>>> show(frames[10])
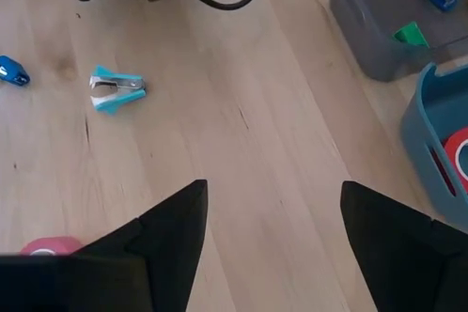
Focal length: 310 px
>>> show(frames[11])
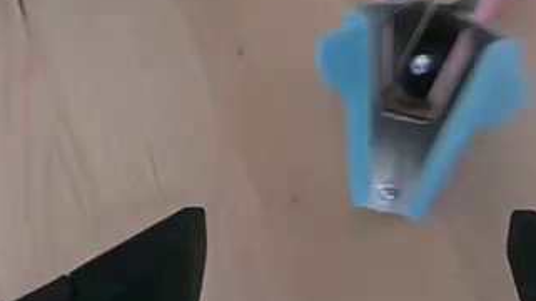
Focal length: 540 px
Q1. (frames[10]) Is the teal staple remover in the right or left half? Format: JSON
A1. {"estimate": "left"}

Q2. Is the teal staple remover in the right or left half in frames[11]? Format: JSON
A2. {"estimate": "right"}

